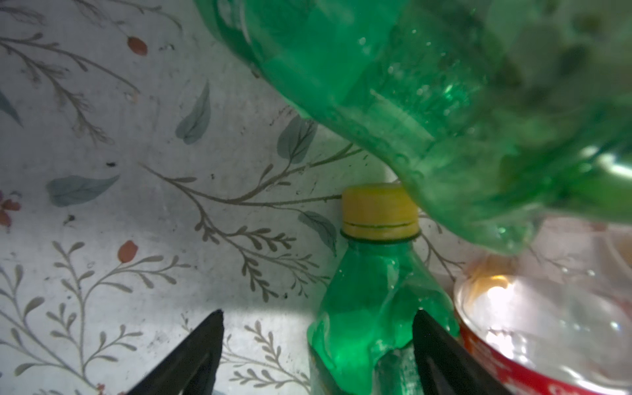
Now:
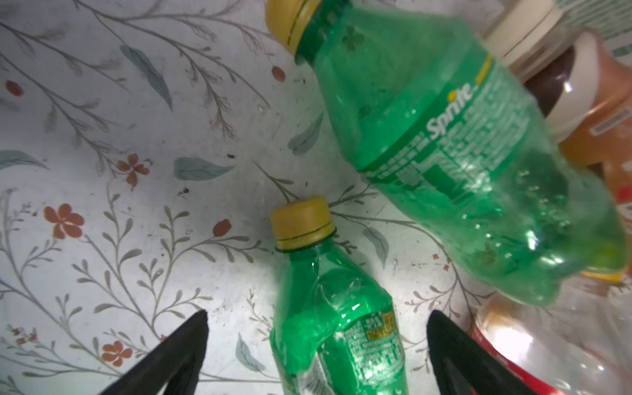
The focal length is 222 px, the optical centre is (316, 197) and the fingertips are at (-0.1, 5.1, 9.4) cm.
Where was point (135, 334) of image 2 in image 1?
[68, 389]
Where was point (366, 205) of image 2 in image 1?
[294, 186]
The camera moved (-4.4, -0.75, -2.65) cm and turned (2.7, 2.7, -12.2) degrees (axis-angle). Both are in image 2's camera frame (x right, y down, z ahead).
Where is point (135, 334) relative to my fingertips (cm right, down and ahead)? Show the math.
In image 1: (68, 389)
Lens distortion: small
Corrected for the turn = (68, 389) rotated by (-2.7, -2.7, 12.2) degrees = (-8, 356)
Shift in x = -8 - 135 = -143 px
Pixels from centre = -8 - 316 = -324 px
Depth = (focal length × move right - pixels from centre × move ahead) / shift = (222 × (-4.4) - (-324) × (-2.65)) / (-143) = (-976.8 - 858.6) / (-143) = -1835.4 / (-143) = 12.8 cm
Right of the camera ≈ -10.4 cm
Down from the camera ≈ 7.3 cm
Offset = (right, down, depth) - fingertips = (-10.4, 7.3, 12.8) - (-0.1, 5.1, 9.4) = (-10.3, 2.2, 3.4) cm
Between the fingers? no
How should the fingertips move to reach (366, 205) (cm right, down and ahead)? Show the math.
In image 1: (294, 186)
Lens distortion: small
Corrected for the turn = (294, 186) rotated by (-2.7, -2.7, 12.2) degrees = (285, 191)
Shift in x = 285 - 366 = -81 px
Pixels from centre = 285 - 316 = -31 px
Depth = (focal length × move right - pixels from centre × move ahead) / shift = (222 × (-4.4) - (-31) × (-2.65)) / (-81) = (-976.8 - 82.15) / (-81) = -1058.95 / (-81) = 13.1 cm
Right of the camera = (x - centre x) × depth / focal length = (366 - 316) × 13.1 / 222 = 3.0 cm
Down from the camera = (y - centre y) × depth / focal length = (205 - 197) × 13.1 / 222 = 0.5 cm
Offset = (right, down, depth) - fingertips = (3.0, 0.5, 13.1) - (-0.1, 5.1, 9.4) = (3.1, -4.6, 3.7) cm
Between the fingers? no
